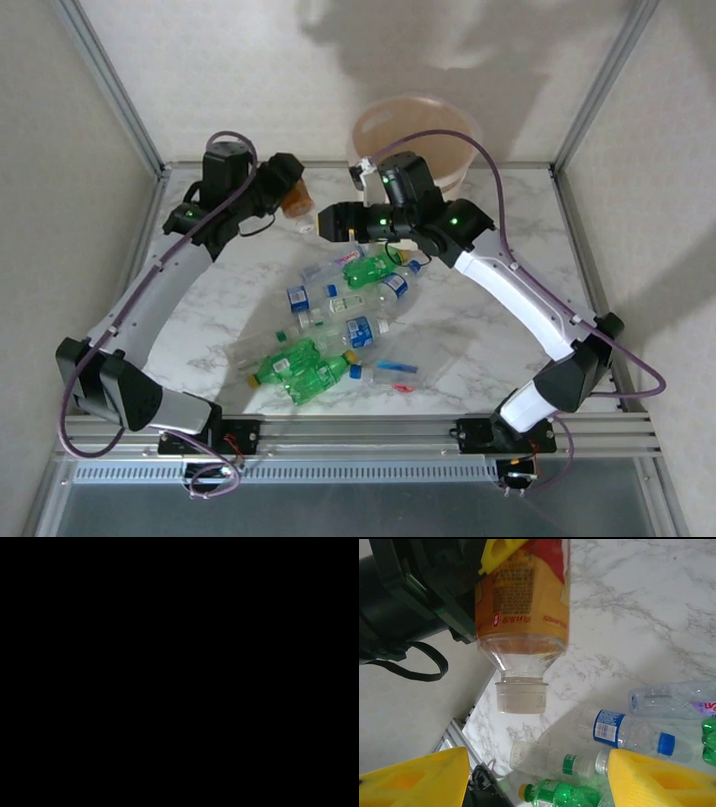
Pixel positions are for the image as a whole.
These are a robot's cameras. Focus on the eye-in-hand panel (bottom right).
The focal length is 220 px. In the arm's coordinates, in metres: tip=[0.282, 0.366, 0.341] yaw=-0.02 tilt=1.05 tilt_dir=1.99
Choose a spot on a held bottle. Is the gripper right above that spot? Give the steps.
Held bottle: at (521, 594)
Going straight down, the gripper lands at: (670, 778)
Gap right in the image ≈ 0.002 m
Gap up in the image ≈ 0.079 m
Image right, in the arm's axes = (cos(yaw), sin(yaw)) = (cos(-0.02), sin(-0.02)) = (1.000, -0.020)
Image up, in the arm's axes = (-sin(yaw), cos(yaw)) = (0.020, 1.000)
Move = gap right * image right + gap up * image up = 0.002 * (1.000, -0.020) + 0.079 * (0.020, 1.000) = (0.004, 0.079) m
Goal = tip + move = (0.282, 0.366) + (0.004, 0.079) = (0.286, 0.445) m
Length of the move = sqrt(0.004^2 + 0.079^2) = 0.079 m
Lined up (within 0.02 m)? 0.079 >= 0.02, so no
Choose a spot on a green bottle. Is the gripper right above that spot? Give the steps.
Green bottle: at (560, 796)
Going straight down, the gripper lands at: (670, 778)
Gap right in the image ≈ -0.161 m
Gap up in the image ≈ -0.026 m
Image right, in the arm's axes = (cos(yaw), sin(yaw)) = (cos(-0.02), sin(-0.02)) = (1.000, -0.020)
Image up, in the arm's axes = (-sin(yaw), cos(yaw)) = (0.020, 1.000)
Move = gap right * image right + gap up * image up = -0.161 * (1.000, -0.020) + (-0.026) * (0.020, 1.000) = (-0.162, -0.023) m
Goal = tip + move = (0.282, 0.366) + (-0.162, -0.023) = (0.120, 0.343) m
Length of the move = sqrt((-0.162)^2 + (-0.023)^2) = 0.164 m
Lined up (within 0.02 m)? 0.164 >= 0.02, so no
